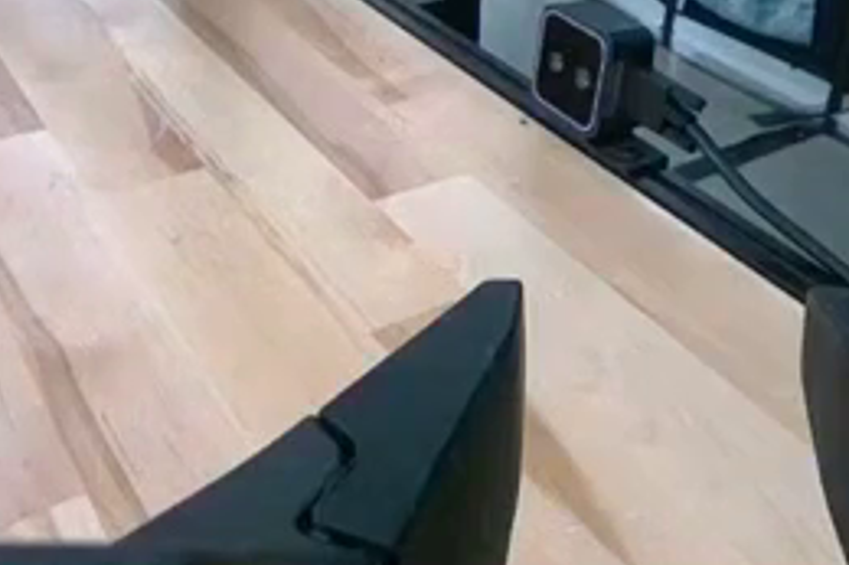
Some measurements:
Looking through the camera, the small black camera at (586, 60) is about 44.5 cm away.
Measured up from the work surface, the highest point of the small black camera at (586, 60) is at 5.7 cm.
